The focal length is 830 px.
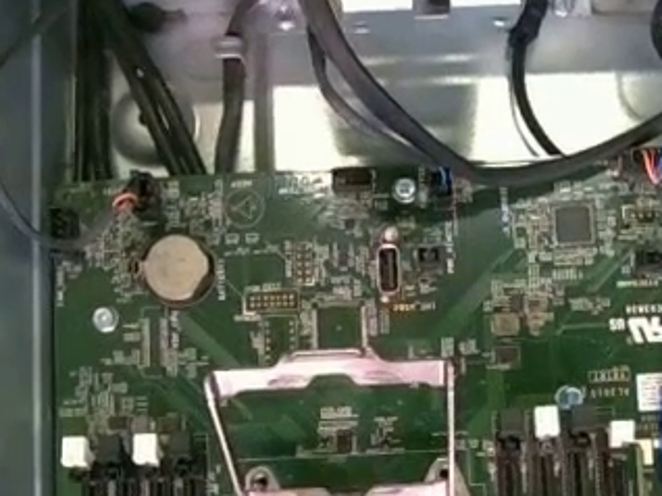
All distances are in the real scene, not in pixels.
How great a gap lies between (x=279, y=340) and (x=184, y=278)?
0.113 feet

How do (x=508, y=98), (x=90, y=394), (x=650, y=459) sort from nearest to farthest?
(x=650, y=459), (x=90, y=394), (x=508, y=98)

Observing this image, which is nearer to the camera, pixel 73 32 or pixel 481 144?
pixel 481 144

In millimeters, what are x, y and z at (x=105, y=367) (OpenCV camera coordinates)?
(-69, 37, 258)

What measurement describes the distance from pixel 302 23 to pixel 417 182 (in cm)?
7.1

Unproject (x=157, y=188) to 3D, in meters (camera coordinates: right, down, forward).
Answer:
(-0.053, -0.017, 0.263)

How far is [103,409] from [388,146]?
123mm

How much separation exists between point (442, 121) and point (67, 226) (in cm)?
12.3

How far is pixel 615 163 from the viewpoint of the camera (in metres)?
0.257

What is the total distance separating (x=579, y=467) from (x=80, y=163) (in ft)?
0.617

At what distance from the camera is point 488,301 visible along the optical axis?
0.824ft

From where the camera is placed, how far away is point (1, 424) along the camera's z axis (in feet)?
0.752

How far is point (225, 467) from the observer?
0.815 ft

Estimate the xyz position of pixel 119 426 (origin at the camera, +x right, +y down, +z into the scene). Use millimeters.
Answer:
(-64, 55, 254)

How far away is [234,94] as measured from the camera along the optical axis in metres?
0.289

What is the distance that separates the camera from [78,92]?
29.4 centimetres

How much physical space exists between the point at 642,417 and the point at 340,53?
0.452 feet

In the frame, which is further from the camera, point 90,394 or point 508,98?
point 508,98

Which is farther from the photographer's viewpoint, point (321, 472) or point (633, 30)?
point (633, 30)

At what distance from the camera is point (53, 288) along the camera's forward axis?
26.6cm

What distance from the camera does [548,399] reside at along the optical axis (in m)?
0.243

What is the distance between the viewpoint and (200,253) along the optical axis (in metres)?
0.257

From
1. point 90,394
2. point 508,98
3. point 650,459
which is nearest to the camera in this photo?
point 650,459
